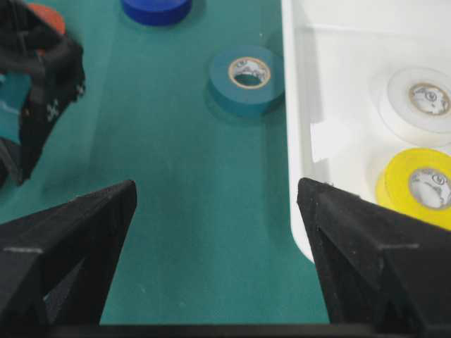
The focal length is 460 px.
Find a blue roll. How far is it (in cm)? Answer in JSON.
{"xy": [146, 12], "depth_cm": 42.9}
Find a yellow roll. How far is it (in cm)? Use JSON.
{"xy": [414, 184], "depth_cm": 35.1}
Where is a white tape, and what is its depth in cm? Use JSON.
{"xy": [416, 100], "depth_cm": 39.7}
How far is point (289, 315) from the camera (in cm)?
31.1
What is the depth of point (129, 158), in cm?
36.6
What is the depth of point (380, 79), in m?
0.426
